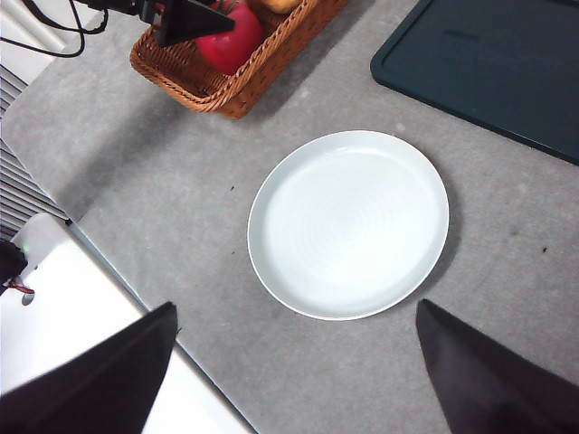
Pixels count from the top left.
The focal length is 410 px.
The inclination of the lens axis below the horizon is 57 degrees.
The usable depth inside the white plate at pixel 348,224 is 14mm.
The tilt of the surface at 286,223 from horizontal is 1 degree.
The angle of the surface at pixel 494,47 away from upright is 89 degrees.
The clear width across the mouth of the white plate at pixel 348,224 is 176mm.
